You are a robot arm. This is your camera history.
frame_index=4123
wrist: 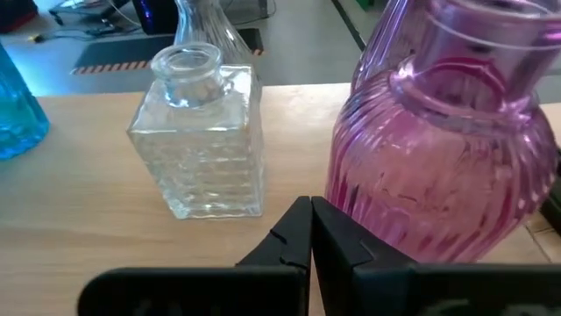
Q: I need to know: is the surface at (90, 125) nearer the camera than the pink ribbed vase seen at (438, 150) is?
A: no
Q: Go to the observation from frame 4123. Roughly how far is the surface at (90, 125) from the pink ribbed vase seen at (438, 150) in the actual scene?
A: approx. 24.2 centimeters
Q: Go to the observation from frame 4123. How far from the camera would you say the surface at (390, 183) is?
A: approx. 11.2 centimeters
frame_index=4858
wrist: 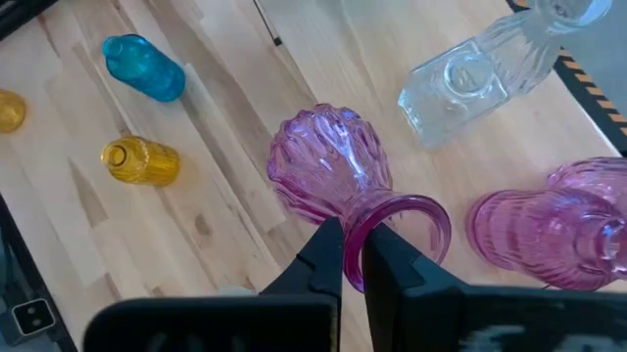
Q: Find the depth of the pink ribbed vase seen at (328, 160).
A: approx. 13.1 centimeters
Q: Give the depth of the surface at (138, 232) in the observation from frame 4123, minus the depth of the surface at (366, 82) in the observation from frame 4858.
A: -13.4 centimeters
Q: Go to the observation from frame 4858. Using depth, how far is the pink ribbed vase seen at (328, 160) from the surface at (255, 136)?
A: approx. 34.1 centimeters
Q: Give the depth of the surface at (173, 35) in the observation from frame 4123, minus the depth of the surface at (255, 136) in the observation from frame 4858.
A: 205.8 centimeters
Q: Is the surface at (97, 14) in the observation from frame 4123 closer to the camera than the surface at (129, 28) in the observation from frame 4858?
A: no
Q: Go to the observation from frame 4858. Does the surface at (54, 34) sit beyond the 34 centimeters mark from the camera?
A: yes
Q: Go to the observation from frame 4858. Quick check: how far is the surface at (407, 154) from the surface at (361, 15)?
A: approx. 14.1 centimeters
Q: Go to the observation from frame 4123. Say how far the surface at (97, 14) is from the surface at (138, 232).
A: approx. 319.0 centimeters
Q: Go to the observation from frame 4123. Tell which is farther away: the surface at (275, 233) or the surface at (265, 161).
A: the surface at (265, 161)
